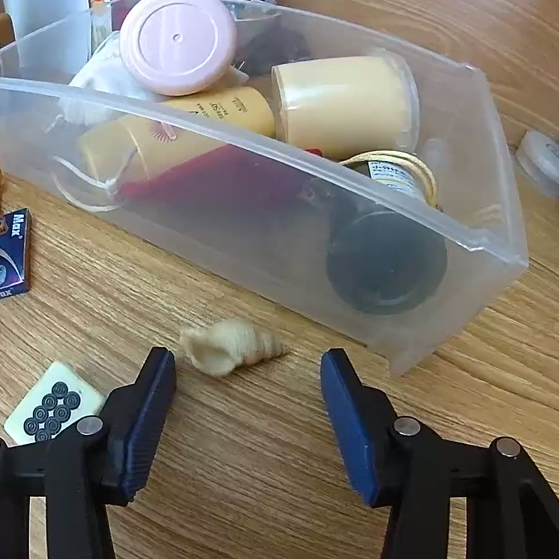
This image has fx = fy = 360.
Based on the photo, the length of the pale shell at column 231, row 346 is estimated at 3.4 cm.
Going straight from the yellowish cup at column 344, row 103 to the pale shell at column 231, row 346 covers 11.9 cm.
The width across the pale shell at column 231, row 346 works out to 1.9 cm.
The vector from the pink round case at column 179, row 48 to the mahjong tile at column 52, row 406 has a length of 16.6 cm.
